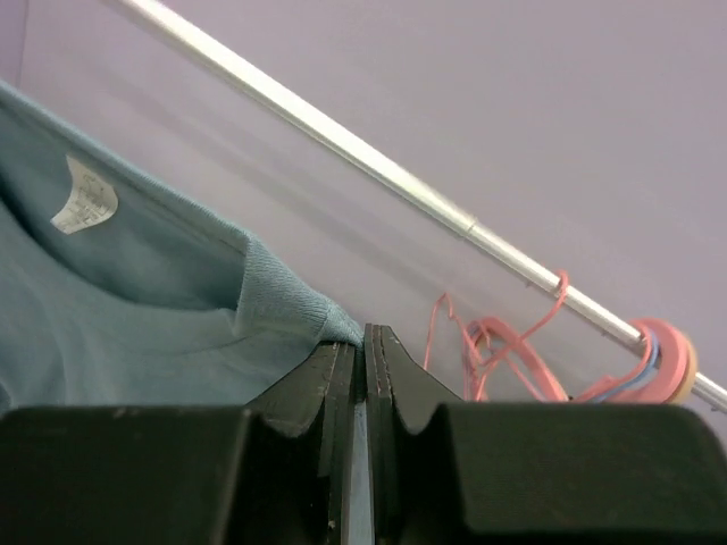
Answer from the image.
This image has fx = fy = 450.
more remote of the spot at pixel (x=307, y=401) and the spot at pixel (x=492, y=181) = The spot at pixel (x=492, y=181)
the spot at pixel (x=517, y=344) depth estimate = 50.2 centimeters
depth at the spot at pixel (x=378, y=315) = 65.1 centimeters
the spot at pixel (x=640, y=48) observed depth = 45.6 centimeters
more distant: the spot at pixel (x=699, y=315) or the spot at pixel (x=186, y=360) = The spot at pixel (x=699, y=315)
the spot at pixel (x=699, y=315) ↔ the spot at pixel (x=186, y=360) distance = 59.6 centimeters
